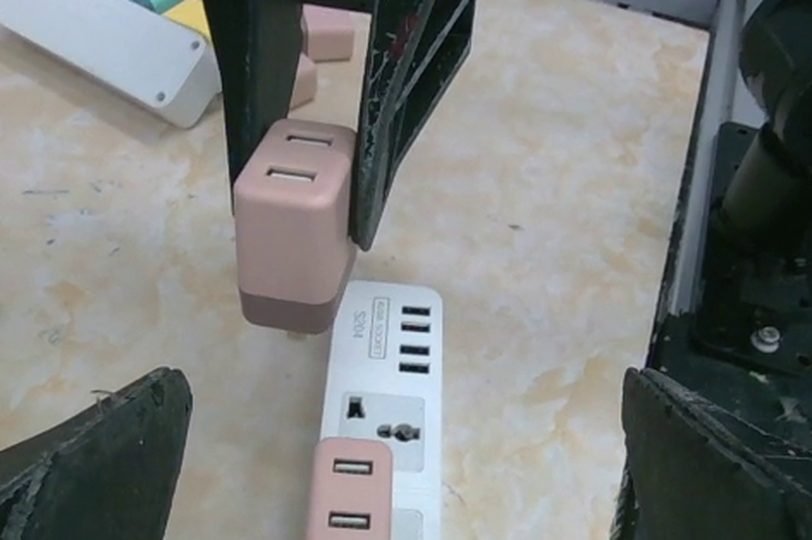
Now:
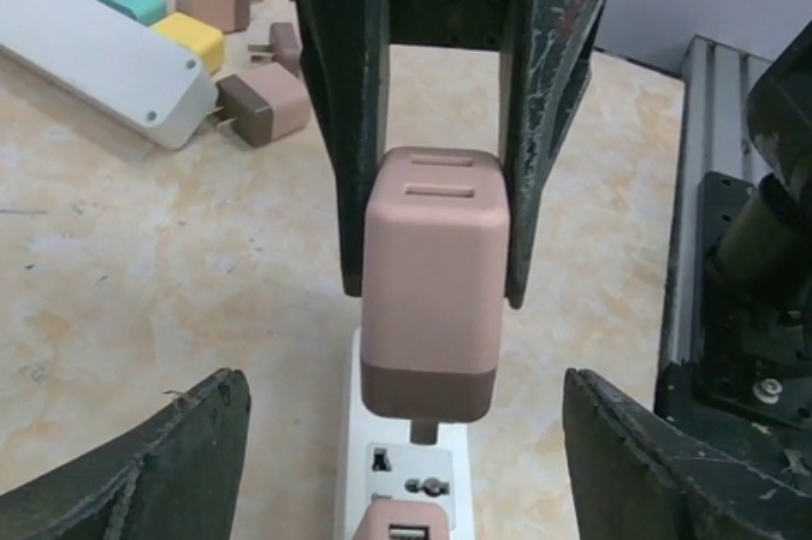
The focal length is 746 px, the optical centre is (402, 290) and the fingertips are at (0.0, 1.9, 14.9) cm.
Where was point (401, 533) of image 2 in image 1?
[346, 468]
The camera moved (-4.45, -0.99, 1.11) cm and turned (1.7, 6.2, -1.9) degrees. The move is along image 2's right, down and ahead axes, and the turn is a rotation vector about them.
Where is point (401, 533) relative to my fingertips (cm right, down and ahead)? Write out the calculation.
Same point in image 1: (346, 468)
Lens distortion: small
Without the rotation = (346, 468) rotated by (-1.7, -6.2, 1.9) degrees = (257, 491)
Disparity in x = 257 − 401 = -144 px
Pixels from centre = 257 − 402 = -145 px
Depth = (focal length × move right − pixels from centre × move ahead) / disparity = (746 × (-4.45) − (-145) × 1.11) / (-144) = (-3319.7 − (-160.95)) / (-144) = -3158.75 / (-144) = 21.9 cm
Right of the camera = (x − centre x) × depth / focal length = (401 − 402) × 21.9 / 746 = 0.0 cm
Down from the camera = (y − centre y) × depth / focal length = (533 − 290) × 21.9 / 746 = 7.1 cm
From the fingertips = (right, down, depth) − fingertips = (0.0, 7.1, 21.9) − (0.0, 1.9, 14.9) = (0.0, 5.2, 7.0) cm
If I closed now, would that point be between the fingertips? no
